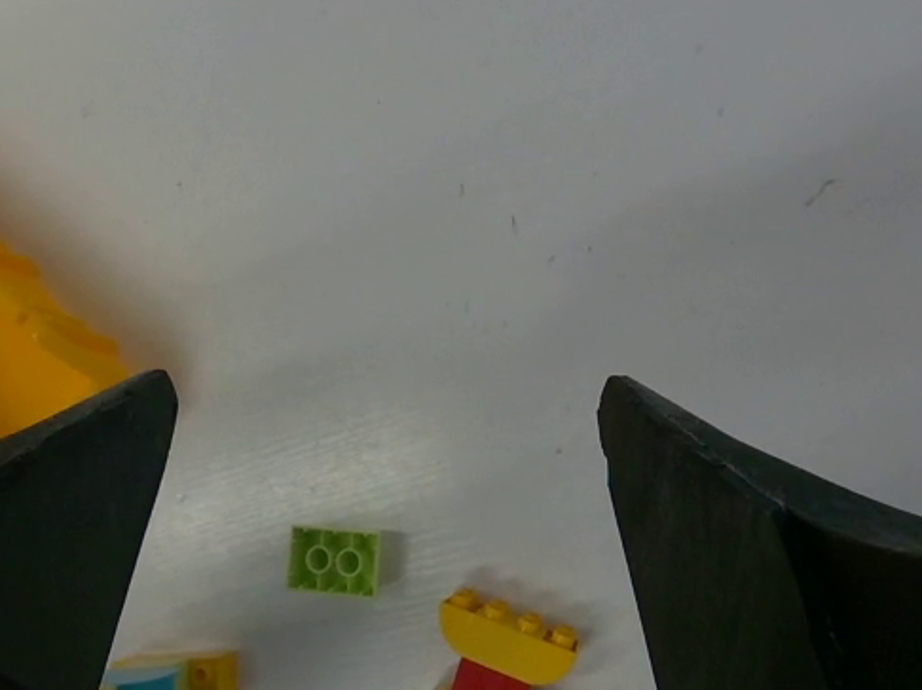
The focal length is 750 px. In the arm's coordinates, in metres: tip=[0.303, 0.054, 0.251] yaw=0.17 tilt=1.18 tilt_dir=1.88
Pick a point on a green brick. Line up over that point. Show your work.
Green brick: at (340, 562)
Spot straight below the gripper: (556, 467)
Offset right in the picture ≈ -0.105 m
Offset up in the picture ≈ -0.045 m
Picture right, in the arm's axes = (cos(yaw), sin(yaw)) = (cos(0.17), sin(0.17)) = (0.986, 0.169)
Picture up, in the arm's axes = (-sin(yaw), cos(yaw)) = (-0.169, 0.986)
Move = offset right × picture right + offset up × picture up = -0.105 × (0.986, 0.169) + (-0.045) × (-0.169, 0.986) = (-0.096, -0.062) m
New position = tip + move = (0.303, 0.054) + (-0.096, -0.062) = (0.207, -0.008) m
Length of the move = √((-0.096)² + (-0.062)²) = 0.114 m
Lined up before moving (within 0.02 m)? 0.114 ≥ 0.02, so no
